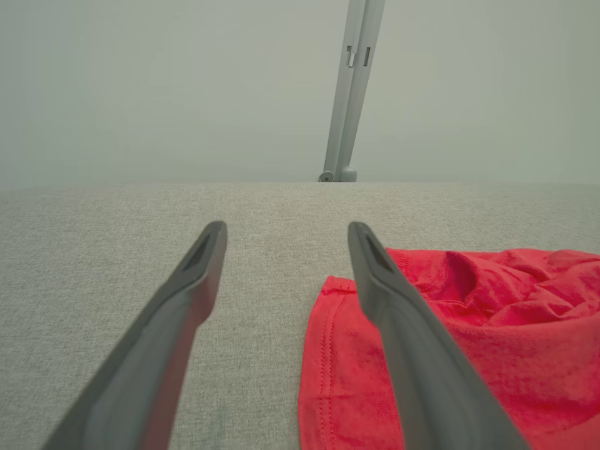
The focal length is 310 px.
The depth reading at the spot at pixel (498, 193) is 433 mm.
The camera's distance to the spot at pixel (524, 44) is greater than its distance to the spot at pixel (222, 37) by 119 mm.
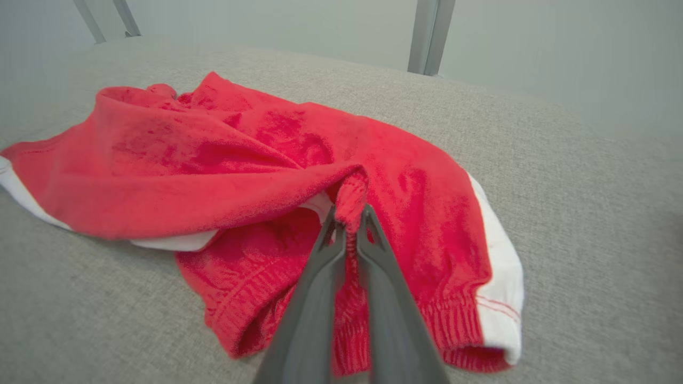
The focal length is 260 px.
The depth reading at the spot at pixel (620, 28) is 404 mm.
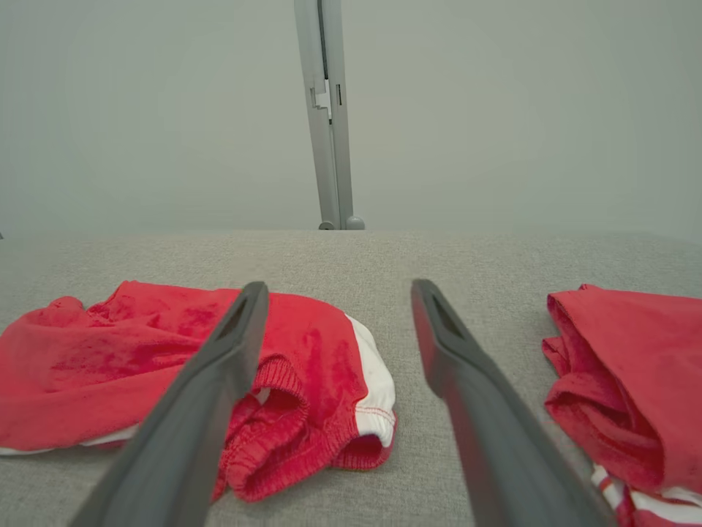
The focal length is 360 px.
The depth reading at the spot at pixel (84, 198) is 836 mm.
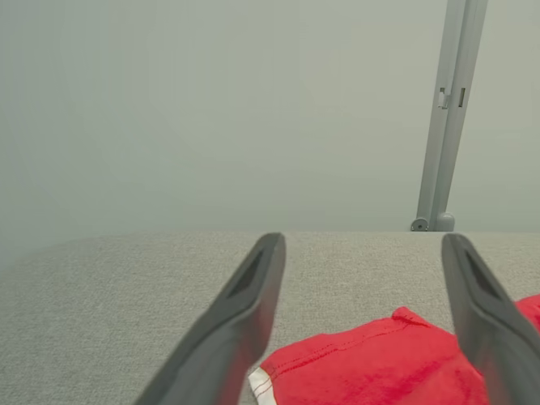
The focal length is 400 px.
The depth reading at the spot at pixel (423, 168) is 737 mm.
